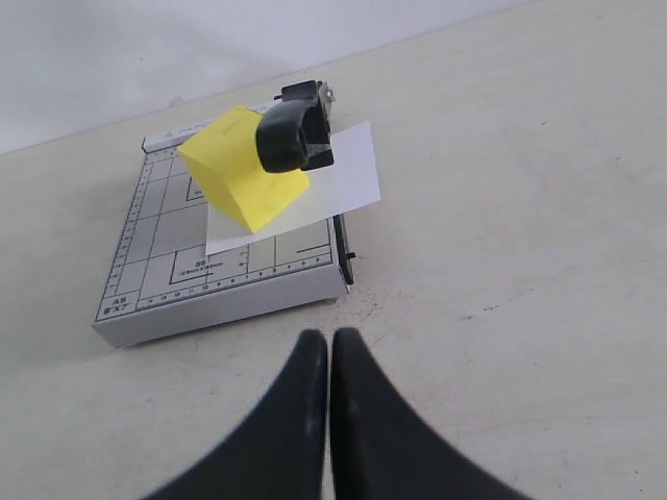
The board located at (x=157, y=271) vs the spot at pixel (x=646, y=367): is the first one nearer the camera?
[A] No
[B] Yes
A
distance from the board located at (x=157, y=271) to the spot at pixel (x=557, y=291)?
[A] 62 millimeters
[B] 270 millimeters
[C] 130 millimeters
[D] 30 millimeters
B
Depth estimate for the spot at pixel (x=297, y=228), please.
[A] 1743 millimeters
[B] 3809 millimeters
[C] 365 millimeters
[D] 798 millimeters
C
From the camera, how far is the spot at pixel (x=557, y=291)?
[A] 550 millimeters
[B] 318 millimeters
B
Can you measure the spot at pixel (x=462, y=417) to the spot at pixel (x=268, y=371)?
[A] 257 millimeters
[B] 124 millimeters
B
Camera distance of the spot at pixel (x=462, y=417)?
[A] 1050 millimeters
[B] 280 millimeters
[C] 543 millimeters
B
What's the distance to the spot at pixel (x=268, y=371) from the camera position?
[A] 588 millimeters
[B] 334 millimeters
B
